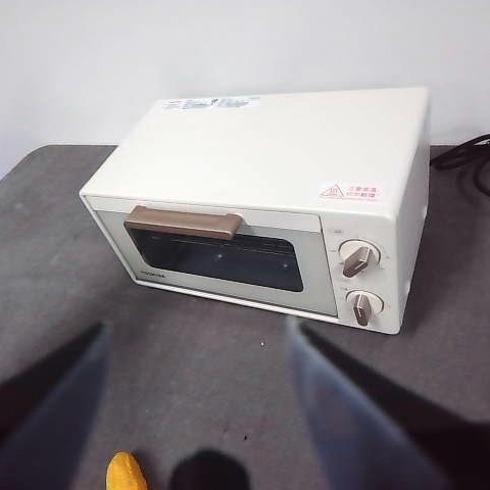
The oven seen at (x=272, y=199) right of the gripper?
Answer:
Yes.
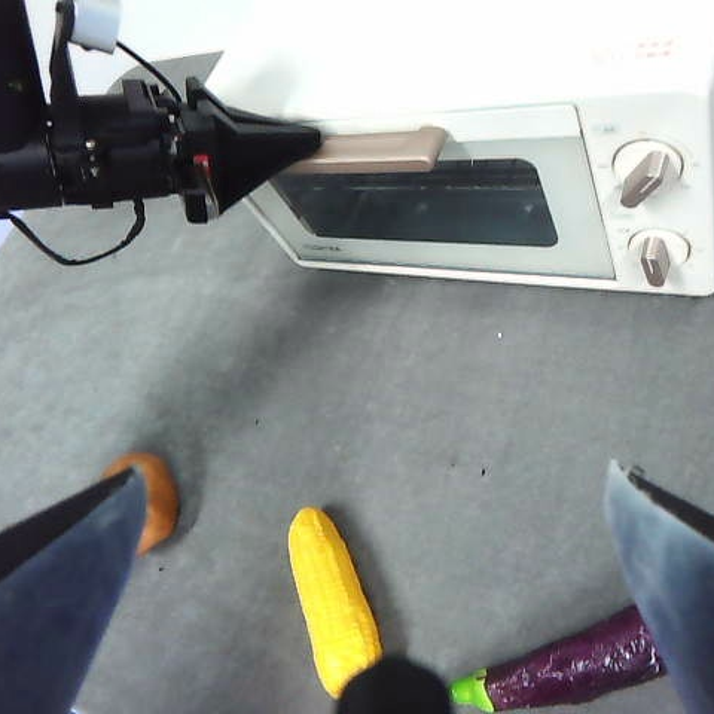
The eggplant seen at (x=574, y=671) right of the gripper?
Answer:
Yes.
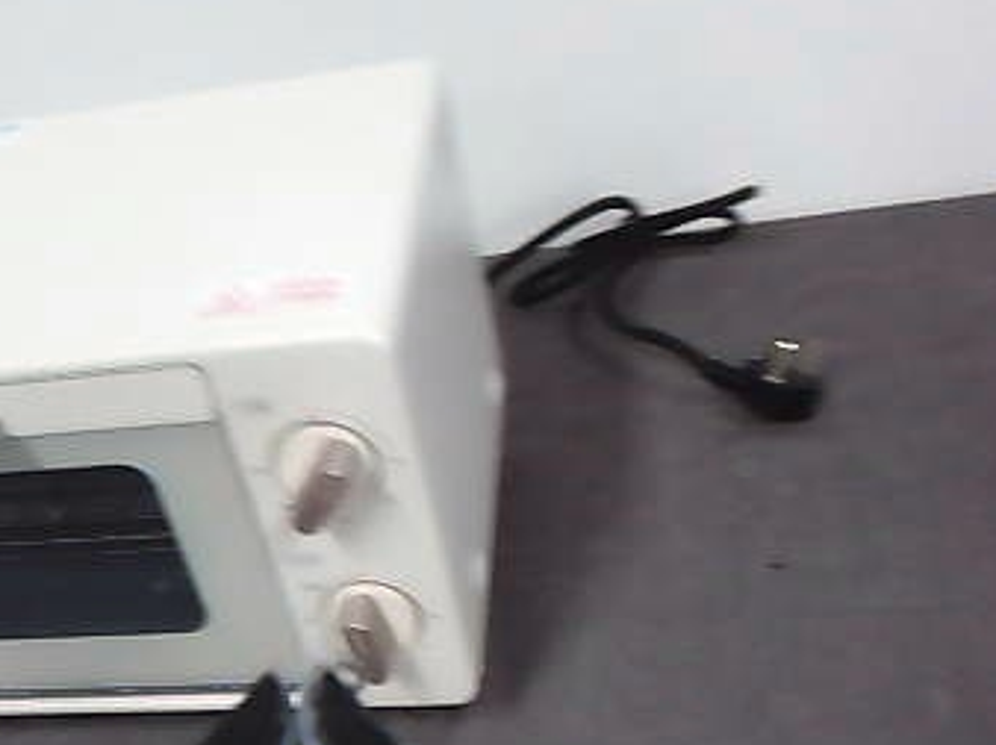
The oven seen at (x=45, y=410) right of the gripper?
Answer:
No.
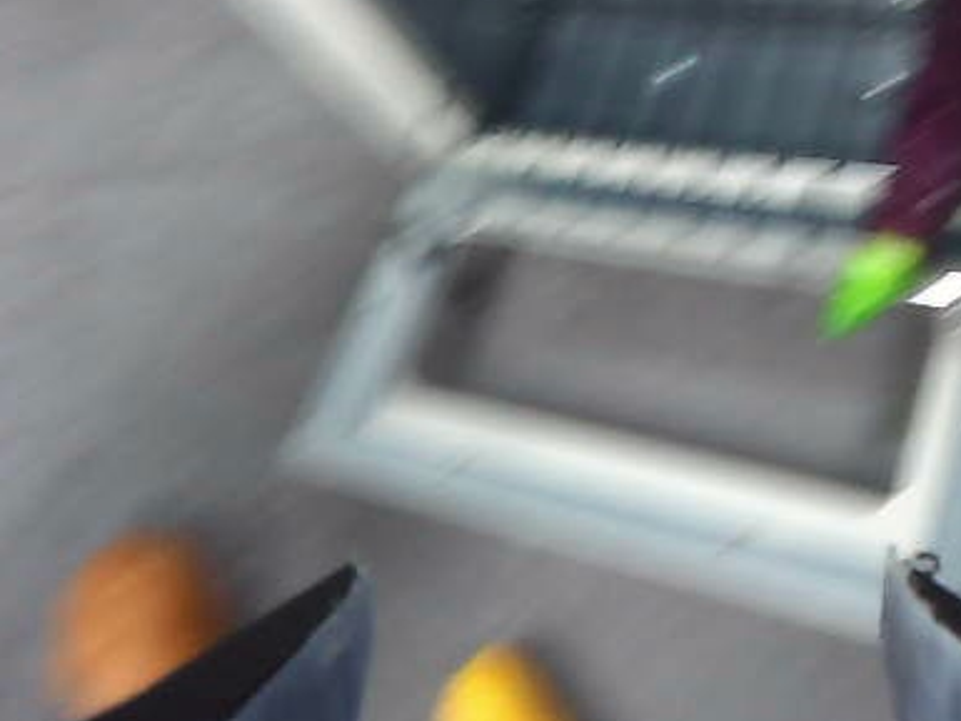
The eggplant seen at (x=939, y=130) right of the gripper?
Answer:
Yes.
